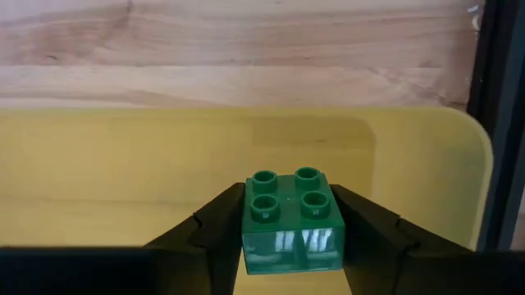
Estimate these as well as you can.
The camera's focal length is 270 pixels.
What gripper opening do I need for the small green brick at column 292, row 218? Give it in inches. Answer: ~1.2 in.
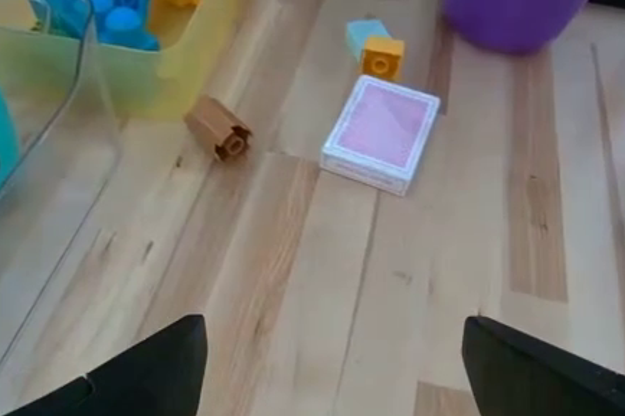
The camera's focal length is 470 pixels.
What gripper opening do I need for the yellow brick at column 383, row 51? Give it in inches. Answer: ~1.2 in.
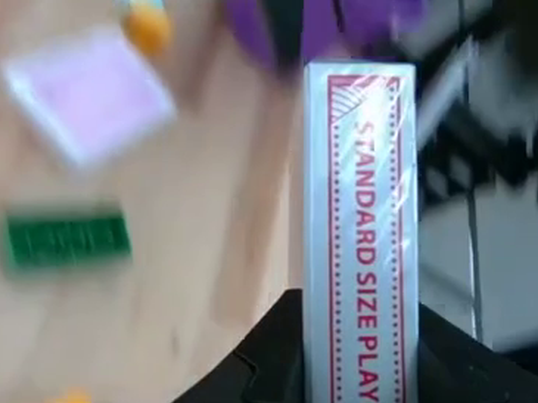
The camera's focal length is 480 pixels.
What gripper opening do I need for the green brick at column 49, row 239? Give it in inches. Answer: ~1.2 in.
